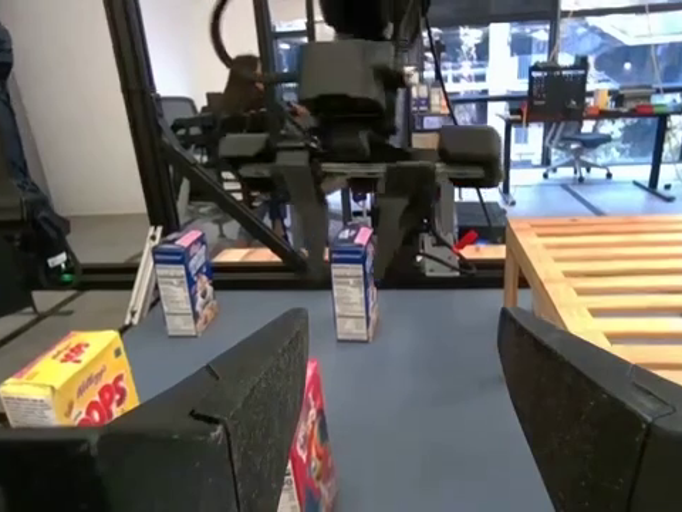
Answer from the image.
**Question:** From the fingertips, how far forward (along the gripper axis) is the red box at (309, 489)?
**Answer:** Still 116 mm.

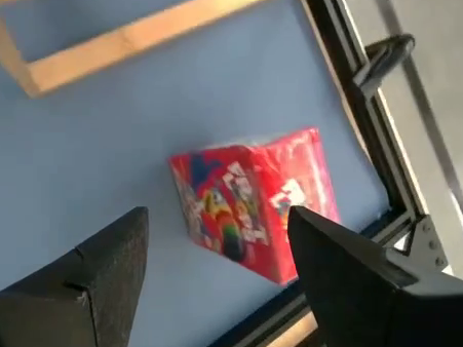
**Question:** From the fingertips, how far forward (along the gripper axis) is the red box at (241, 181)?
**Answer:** Still 60 mm.

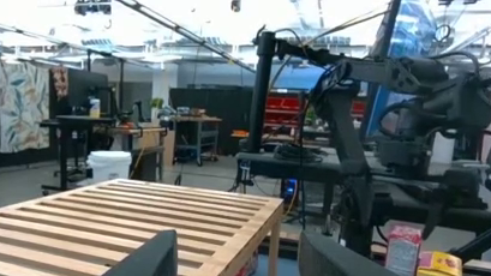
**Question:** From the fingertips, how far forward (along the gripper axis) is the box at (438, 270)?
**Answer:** Still 254 mm.

